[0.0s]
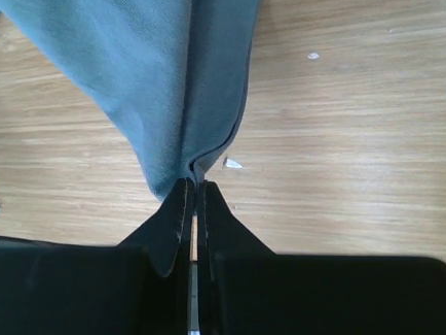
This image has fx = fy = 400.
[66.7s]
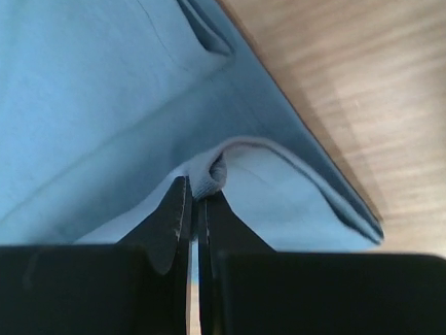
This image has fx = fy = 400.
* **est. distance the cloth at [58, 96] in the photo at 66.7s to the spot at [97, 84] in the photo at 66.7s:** 3.0 cm.
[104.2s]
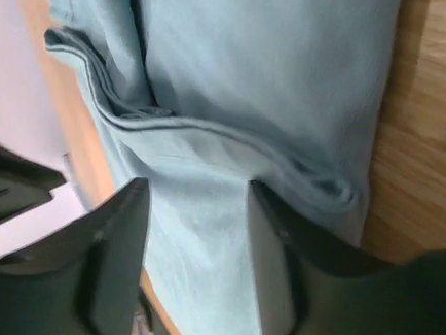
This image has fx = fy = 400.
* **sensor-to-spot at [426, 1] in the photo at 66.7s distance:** 13.9 cm.
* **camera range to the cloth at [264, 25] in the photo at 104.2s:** 10.7 cm.
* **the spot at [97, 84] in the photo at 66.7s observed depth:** 20.0 cm.
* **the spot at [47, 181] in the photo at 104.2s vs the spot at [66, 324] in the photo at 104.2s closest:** The spot at [66, 324] in the photo at 104.2s.
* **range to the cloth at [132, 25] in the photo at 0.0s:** 15.4 cm.
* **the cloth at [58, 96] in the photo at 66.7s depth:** 21.4 cm.
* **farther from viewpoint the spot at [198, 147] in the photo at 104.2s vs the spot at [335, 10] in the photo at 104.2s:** The spot at [198, 147] in the photo at 104.2s.
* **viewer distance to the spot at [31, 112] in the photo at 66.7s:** 22.8 cm.
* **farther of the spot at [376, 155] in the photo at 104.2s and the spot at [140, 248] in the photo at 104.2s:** The spot at [140, 248] in the photo at 104.2s.
